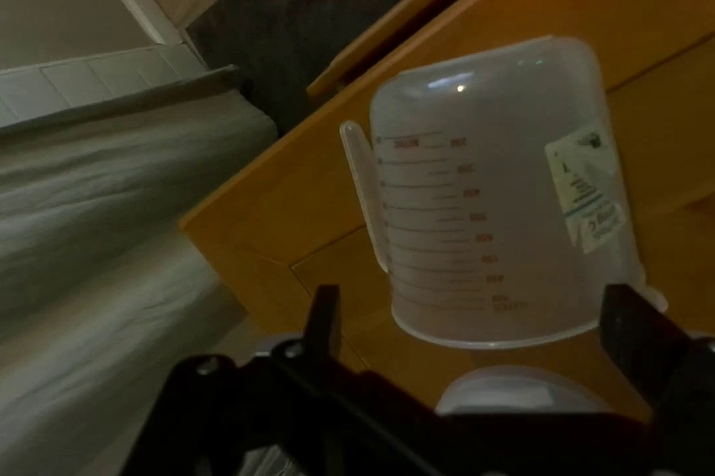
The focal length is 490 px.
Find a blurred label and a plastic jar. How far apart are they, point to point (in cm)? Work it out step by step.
Blurred label: pixel (586, 188), depth ≈ 20.2 cm
Plastic jar: pixel (497, 265), depth ≈ 20.8 cm
Difference in the image plane ≈ 4.8 cm
Depth difference = 20.8 - 20.2 = 0.6 cm
Straight-line distance = sqrt(difference in the image plane^2 + depth difference^2) = sqrt(4.8^2 + 0.6^2) = 4.8 cm
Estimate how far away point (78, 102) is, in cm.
98.4
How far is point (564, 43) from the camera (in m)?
0.202
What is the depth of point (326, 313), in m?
0.136
